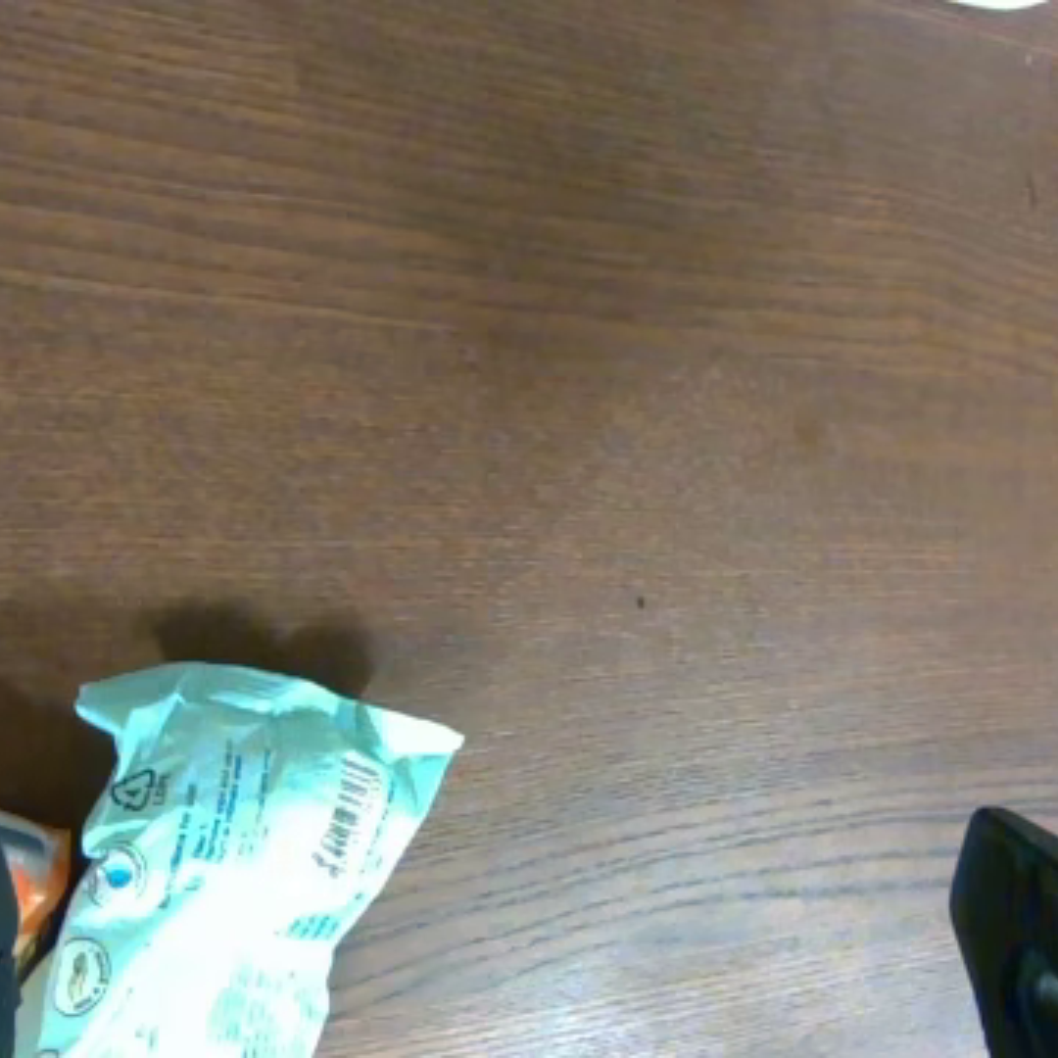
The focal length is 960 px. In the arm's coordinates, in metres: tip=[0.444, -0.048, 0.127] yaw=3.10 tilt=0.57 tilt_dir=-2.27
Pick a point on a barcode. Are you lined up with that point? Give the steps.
Barcode: at (360, 783)
Going straight down, the gripper lands at: (285, 680)
Error right in the image: about 0.016 m
Error up in the image: about -0.021 m
Image right, in the arm's axes = (cos(yaw), sin(yaw)) = (cos(3.10), sin(3.10)) = (-0.999, 0.042)
Image up, in the arm's axes = (-sin(yaw), cos(yaw)) = (-0.042, -0.999)
Move = error right * image right + error up * image up = 0.016 * (-0.999, 0.042) + (-0.021) * (-0.042, -0.999) = (-0.015, 0.022) m
Goal = tip + move = (0.444, -0.048) + (-0.015, 0.022) = (0.429, -0.026) m
Length of the move = sqrt((-0.015)^2 + 0.022^2) = 0.027 m
Lined up (within 0.02 m)? 0.027 >= 0.02, so no
